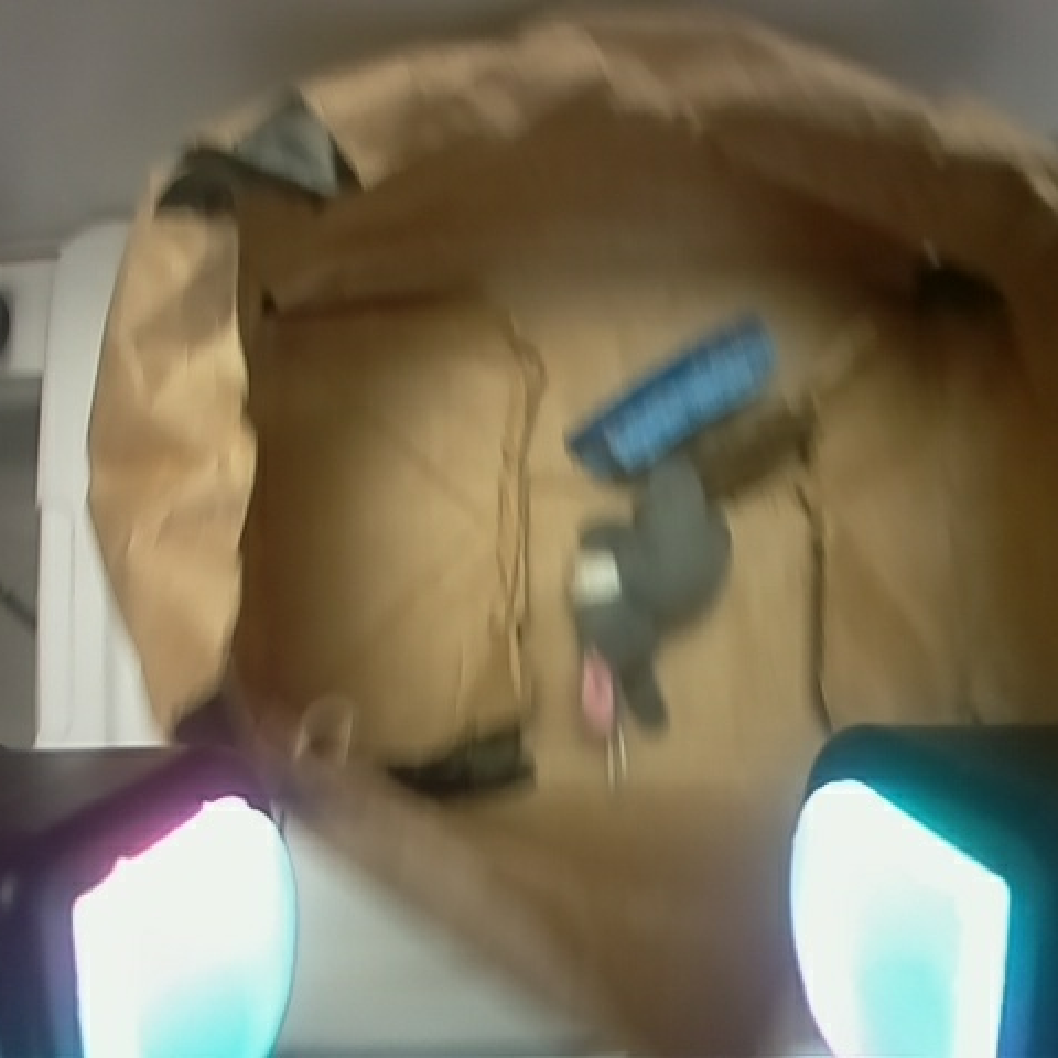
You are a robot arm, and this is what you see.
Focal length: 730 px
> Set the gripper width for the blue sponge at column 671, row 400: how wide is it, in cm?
2.6 centimetres
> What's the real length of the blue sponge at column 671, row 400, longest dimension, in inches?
2.9 inches
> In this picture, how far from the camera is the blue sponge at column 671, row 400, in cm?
23.3 centimetres
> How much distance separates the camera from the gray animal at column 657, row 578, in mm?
220 millimetres
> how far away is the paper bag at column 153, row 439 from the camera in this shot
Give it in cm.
15.5 centimetres
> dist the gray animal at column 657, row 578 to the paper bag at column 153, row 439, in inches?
5.6 inches
